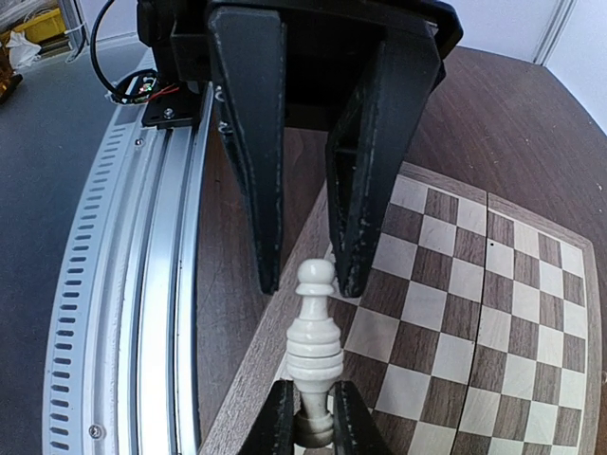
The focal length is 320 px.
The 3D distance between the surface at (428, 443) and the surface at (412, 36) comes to 0.206 m.
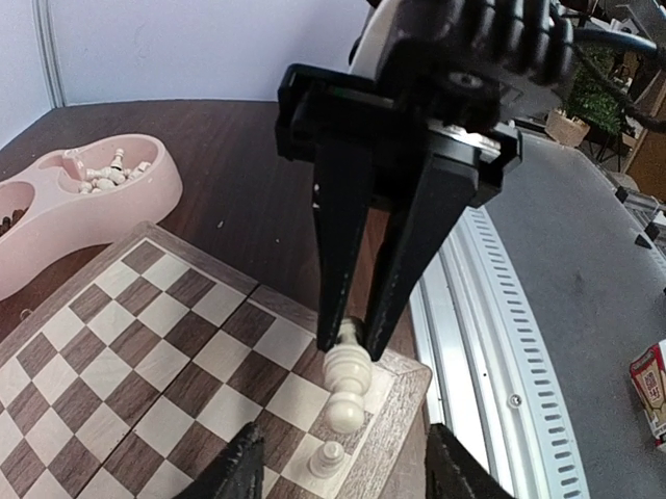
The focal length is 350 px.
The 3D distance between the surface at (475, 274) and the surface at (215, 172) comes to 0.325 m.
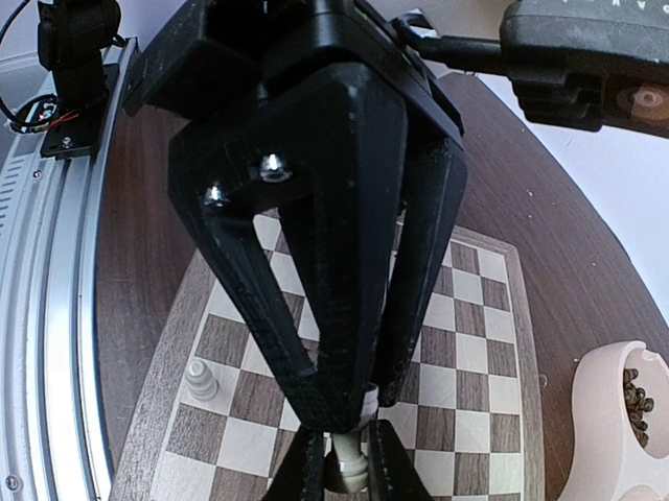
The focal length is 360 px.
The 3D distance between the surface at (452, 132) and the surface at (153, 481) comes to 0.217 m.
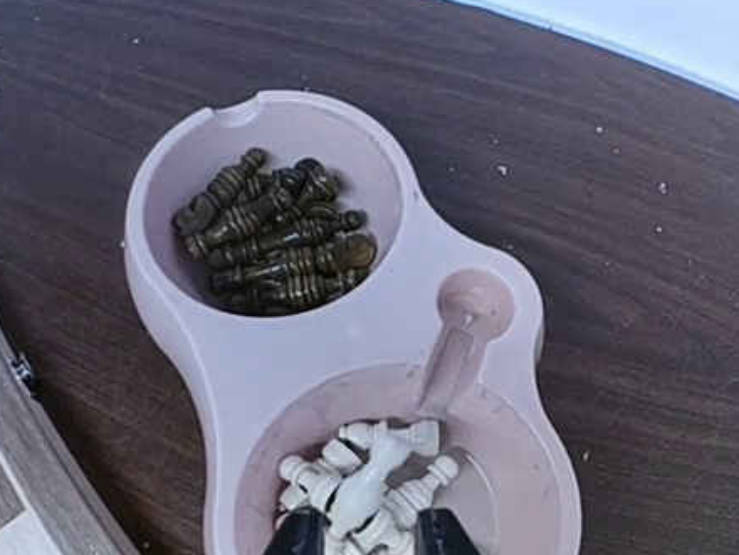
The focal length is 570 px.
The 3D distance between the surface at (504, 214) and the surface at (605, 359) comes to 0.100 m.
